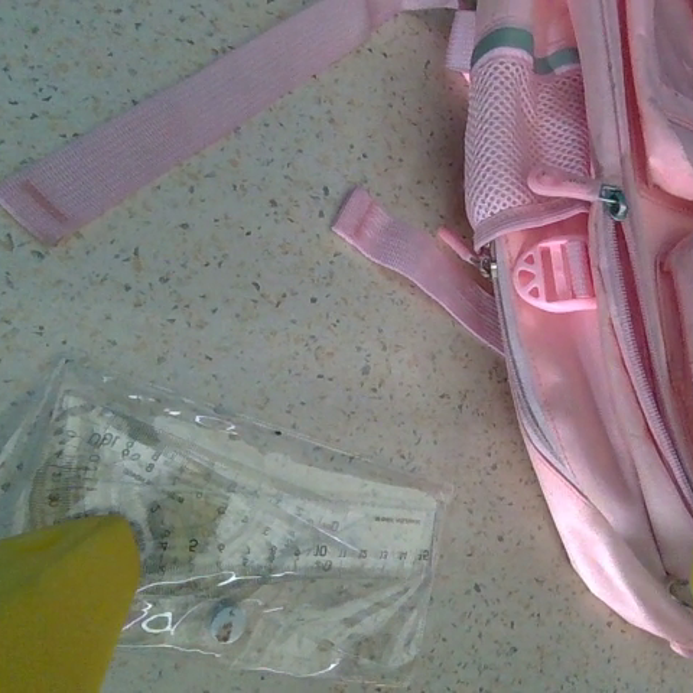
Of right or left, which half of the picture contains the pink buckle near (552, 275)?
Right
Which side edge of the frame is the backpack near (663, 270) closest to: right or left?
Right
